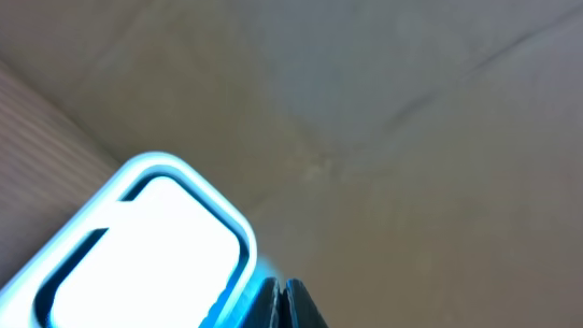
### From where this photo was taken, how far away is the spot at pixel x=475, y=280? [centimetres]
27.8 centimetres

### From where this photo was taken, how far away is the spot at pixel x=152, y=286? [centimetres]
15.0 centimetres

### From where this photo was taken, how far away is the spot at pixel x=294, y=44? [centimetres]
19.9 centimetres

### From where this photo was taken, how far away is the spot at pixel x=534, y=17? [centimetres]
17.6 centimetres

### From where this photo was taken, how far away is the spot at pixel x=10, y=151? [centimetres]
20.1 centimetres

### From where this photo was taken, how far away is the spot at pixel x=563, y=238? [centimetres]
24.4 centimetres

